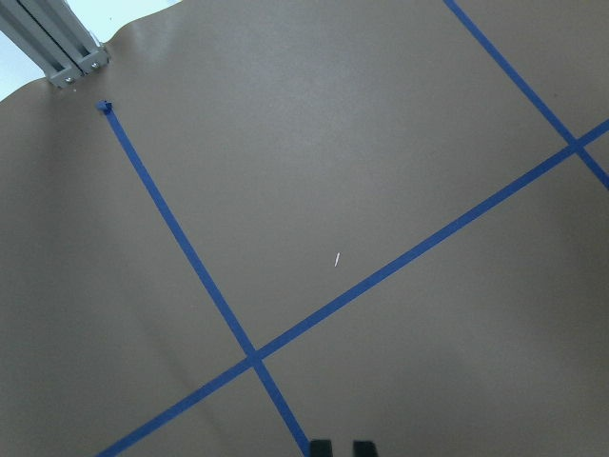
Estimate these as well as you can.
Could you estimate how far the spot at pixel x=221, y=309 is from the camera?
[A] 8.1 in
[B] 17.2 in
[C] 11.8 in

B

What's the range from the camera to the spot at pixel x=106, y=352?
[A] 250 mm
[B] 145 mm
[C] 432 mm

C

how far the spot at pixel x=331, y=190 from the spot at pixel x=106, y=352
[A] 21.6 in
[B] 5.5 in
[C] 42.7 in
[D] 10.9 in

D

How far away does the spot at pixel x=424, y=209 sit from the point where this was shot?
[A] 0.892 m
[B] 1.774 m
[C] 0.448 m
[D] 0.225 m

C

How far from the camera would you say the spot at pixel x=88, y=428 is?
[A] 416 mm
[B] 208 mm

A

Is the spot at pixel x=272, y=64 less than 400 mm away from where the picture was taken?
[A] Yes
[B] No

B

